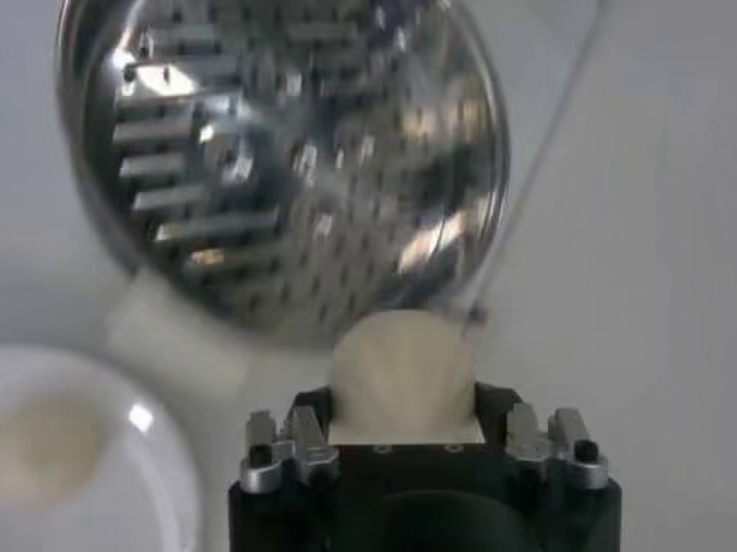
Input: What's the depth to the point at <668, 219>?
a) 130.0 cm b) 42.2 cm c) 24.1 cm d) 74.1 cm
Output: d
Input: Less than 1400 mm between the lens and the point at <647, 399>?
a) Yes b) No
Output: a
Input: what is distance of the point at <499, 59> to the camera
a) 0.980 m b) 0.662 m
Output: b
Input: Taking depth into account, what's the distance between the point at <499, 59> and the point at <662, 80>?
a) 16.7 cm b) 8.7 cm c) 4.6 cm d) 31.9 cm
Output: d
